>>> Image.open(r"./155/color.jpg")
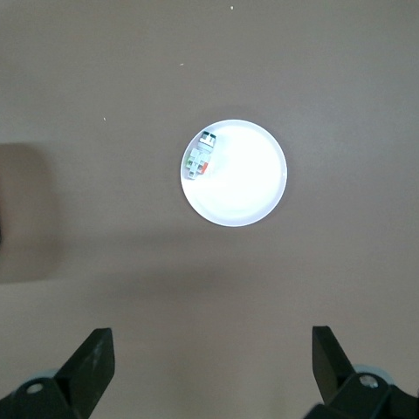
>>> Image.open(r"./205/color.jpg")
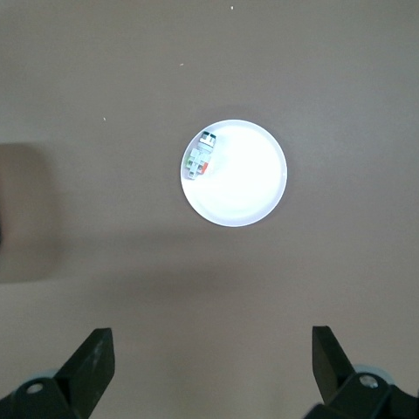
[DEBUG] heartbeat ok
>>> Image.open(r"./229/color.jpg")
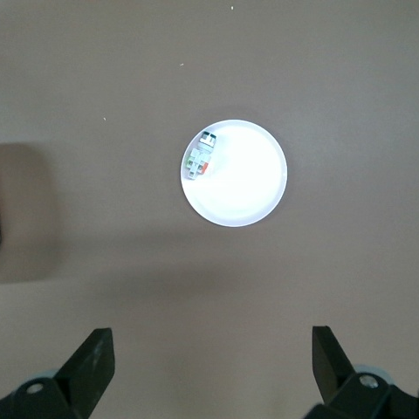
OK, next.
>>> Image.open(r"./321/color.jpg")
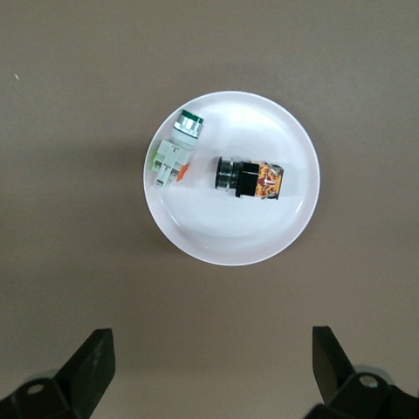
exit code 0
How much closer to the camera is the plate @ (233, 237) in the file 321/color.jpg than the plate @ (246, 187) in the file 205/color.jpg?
9 inches
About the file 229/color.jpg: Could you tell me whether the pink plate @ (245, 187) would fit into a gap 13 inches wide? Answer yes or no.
Yes
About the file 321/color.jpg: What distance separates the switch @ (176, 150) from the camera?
About 13 inches
